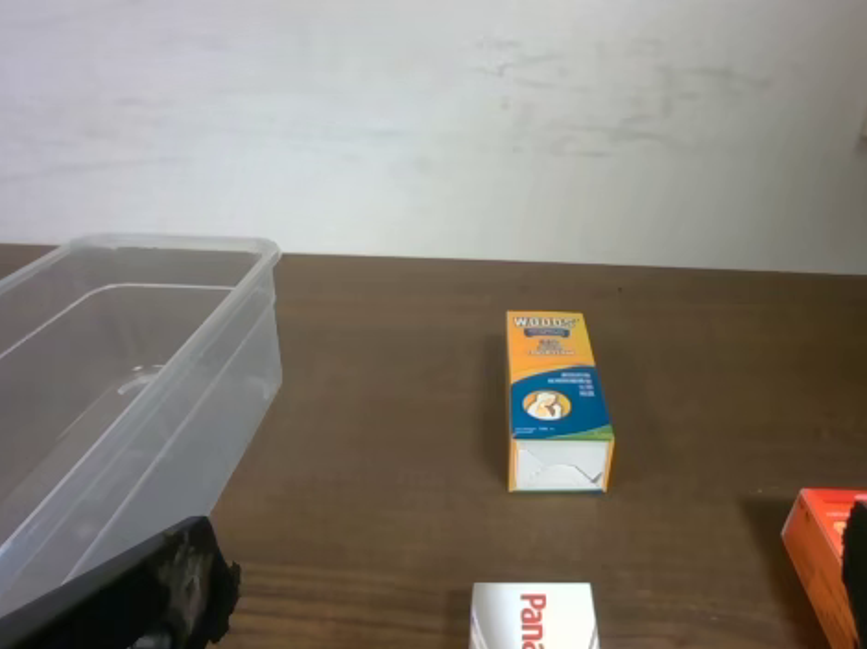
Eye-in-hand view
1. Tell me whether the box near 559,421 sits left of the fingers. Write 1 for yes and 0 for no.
0
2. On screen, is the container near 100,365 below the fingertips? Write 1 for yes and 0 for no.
0
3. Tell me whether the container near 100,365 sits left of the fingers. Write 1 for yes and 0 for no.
1
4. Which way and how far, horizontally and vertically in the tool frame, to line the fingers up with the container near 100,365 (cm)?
left: 27.5 cm and down: 11.6 cm
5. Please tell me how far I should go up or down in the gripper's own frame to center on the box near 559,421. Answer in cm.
down: 11.4 cm
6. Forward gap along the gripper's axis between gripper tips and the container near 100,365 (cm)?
27.9 cm
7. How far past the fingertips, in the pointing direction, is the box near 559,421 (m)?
0.211 m
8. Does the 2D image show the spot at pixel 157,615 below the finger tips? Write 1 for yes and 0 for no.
1
